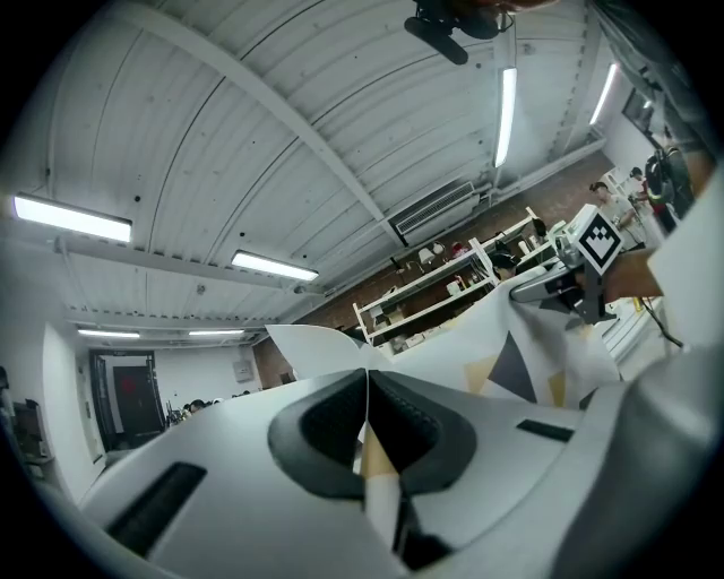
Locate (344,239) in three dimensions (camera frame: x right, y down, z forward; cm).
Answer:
(-30.8, -77.1, 256.3)

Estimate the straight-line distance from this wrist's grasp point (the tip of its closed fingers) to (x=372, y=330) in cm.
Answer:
284.3

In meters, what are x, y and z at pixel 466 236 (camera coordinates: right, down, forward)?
(1.730, -0.882, 2.567)

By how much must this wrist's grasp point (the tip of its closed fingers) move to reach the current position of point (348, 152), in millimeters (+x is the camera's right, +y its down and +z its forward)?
(-150, -1317, 1207)

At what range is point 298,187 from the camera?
146.4 cm

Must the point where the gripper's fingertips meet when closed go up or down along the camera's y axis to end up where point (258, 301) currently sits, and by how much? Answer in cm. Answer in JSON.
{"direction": "down", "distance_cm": 20.9}

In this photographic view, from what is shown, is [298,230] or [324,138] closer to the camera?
[324,138]

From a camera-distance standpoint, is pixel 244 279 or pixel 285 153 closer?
pixel 285 153

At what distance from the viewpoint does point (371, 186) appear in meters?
1.792

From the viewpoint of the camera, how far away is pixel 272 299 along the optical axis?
3.391m

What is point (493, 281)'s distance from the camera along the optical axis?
184.2 centimetres

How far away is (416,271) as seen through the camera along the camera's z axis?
8.987 ft

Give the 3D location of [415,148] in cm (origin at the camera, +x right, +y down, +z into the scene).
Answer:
(54.9, -150.6, 147.8)

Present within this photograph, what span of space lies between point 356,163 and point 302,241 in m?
1.237

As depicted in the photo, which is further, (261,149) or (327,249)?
(327,249)

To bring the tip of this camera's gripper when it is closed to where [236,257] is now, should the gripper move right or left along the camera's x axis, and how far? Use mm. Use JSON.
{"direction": "left", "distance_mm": 1264}

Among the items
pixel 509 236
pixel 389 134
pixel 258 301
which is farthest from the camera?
pixel 258 301

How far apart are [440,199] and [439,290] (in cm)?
140.5

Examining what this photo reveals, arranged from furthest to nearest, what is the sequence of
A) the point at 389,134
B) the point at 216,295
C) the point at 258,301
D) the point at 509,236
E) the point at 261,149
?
the point at 258,301, the point at 216,295, the point at 509,236, the point at 389,134, the point at 261,149

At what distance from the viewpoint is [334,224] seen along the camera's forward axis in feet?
7.123

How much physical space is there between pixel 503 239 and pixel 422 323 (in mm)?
1776

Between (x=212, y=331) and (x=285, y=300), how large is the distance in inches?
68.29

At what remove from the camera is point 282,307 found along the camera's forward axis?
397.7 centimetres

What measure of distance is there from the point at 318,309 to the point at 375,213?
263.3 centimetres

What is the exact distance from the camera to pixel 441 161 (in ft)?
5.647

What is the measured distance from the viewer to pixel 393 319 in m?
2.600

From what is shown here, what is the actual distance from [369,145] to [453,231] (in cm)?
205.8
